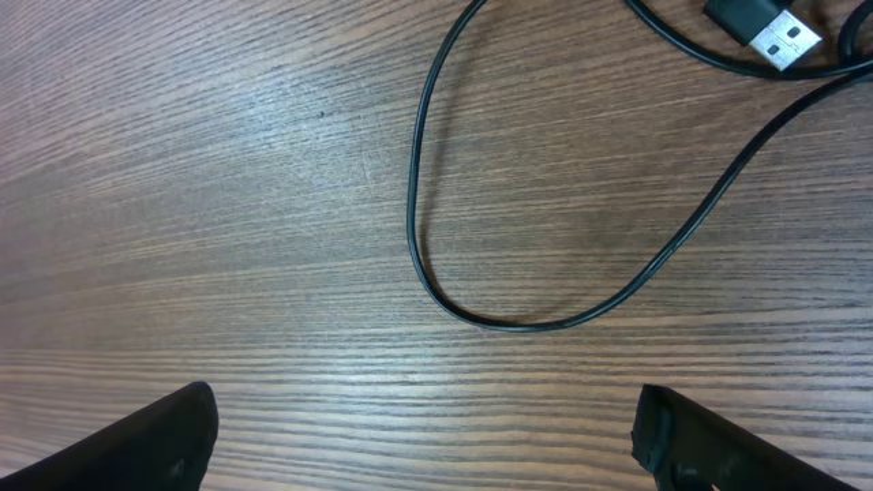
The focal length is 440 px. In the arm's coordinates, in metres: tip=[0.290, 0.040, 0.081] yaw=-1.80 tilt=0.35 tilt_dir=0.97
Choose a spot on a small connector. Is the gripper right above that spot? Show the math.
Small connector: at (759, 22)
Where the gripper would land: (507, 265)
Gap right in the image: about 0.068 m
Gap up in the image: about 0.085 m
Image right, in the arm's axes = (cos(yaw), sin(yaw)) = (cos(-1.80), sin(-1.80)) = (-0.227, -0.974)
Image up, in the arm's axes = (-sin(yaw), cos(yaw)) = (0.974, -0.227)
Move = gap right * image right + gap up * image up = 0.068 * (-0.227, -0.974) + 0.085 * (0.974, -0.227) = (0.067, -0.086) m
New position = tip + move = (0.290, 0.040) + (0.067, -0.086) = (0.357, -0.046) m
Distance to move = sqrt(0.067^2 + (-0.086)^2) = 0.109 m
Lined up (within 0.02 m)? 0.109 >= 0.02, so no
